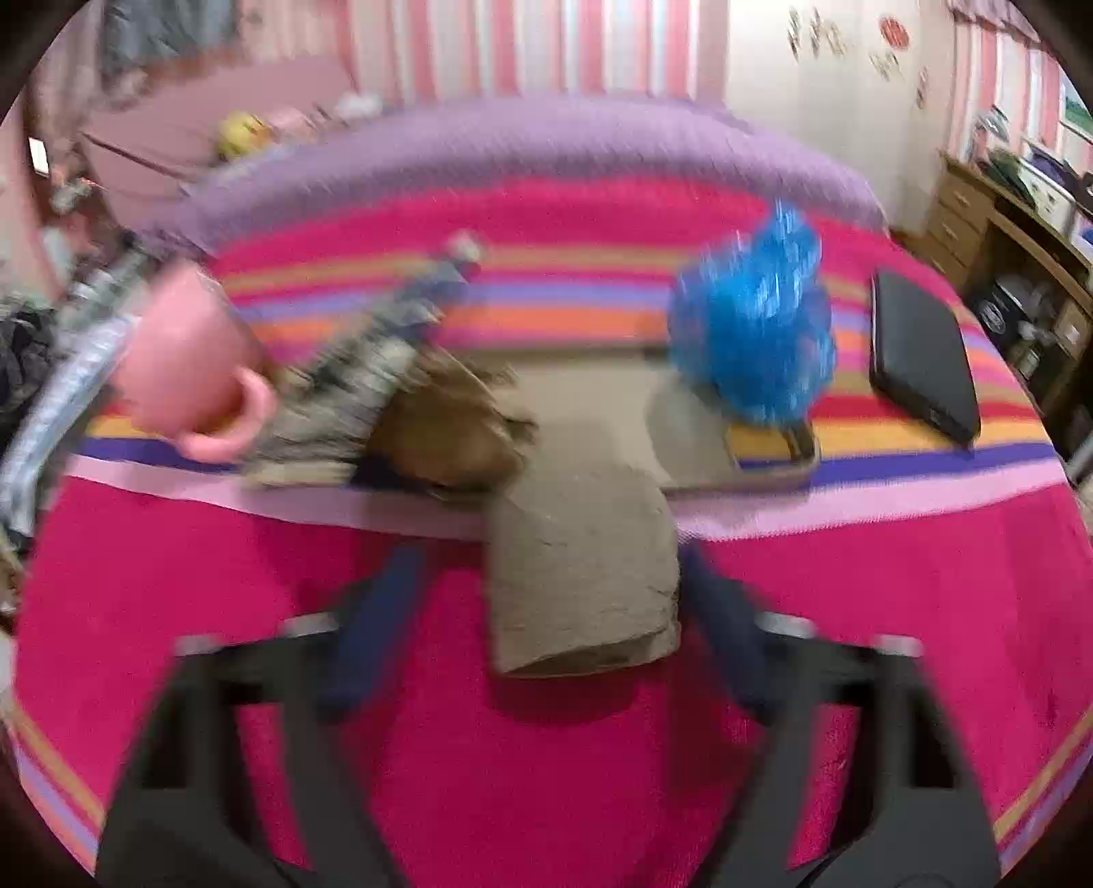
In reality, the flat brown cardboard is 52 mm wide.
The actual distance between the flat brown cardboard at (585, 581) and the pink bed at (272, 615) is close to 104 mm.
